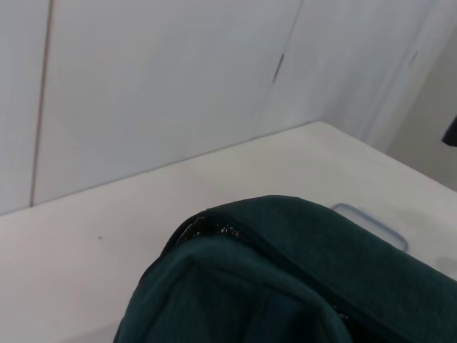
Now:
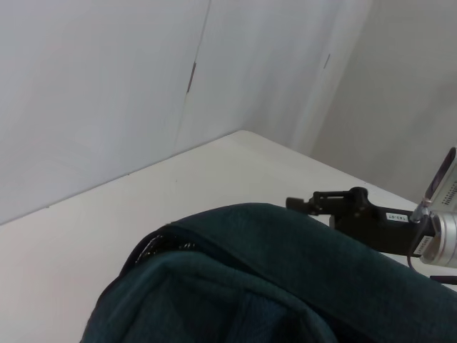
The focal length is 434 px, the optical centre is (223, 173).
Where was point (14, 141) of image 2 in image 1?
[130, 114]
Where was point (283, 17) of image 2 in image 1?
[372, 13]
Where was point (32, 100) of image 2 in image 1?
[147, 81]
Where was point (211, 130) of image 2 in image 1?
[289, 118]
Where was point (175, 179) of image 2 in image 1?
[253, 160]
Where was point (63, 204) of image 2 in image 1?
[159, 171]
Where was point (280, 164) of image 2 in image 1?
[354, 157]
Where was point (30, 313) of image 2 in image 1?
[134, 253]
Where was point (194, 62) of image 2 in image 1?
[282, 54]
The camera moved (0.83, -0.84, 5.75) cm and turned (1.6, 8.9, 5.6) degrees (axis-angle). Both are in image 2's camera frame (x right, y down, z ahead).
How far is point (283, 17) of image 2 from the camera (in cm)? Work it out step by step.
Same point in image 1: (372, 13)
Lens distortion: small
Without the rotation = (372, 13) rotated by (-1.6, -8.9, -5.6) degrees = (284, 22)
Disparity in y = 22 - 17 = 5 px, too small to triangulate
Depth by eye: about 79.6 cm
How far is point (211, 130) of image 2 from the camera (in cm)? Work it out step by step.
Same point in image 1: (289, 118)
Lens distortion: small
Without the rotation = (289, 118) rotated by (-1.6, -8.9, -5.6) degrees = (216, 128)
Disparity in x = 216 - 211 = 5 px, too small to triangulate
Depth by eye: about 74.3 cm
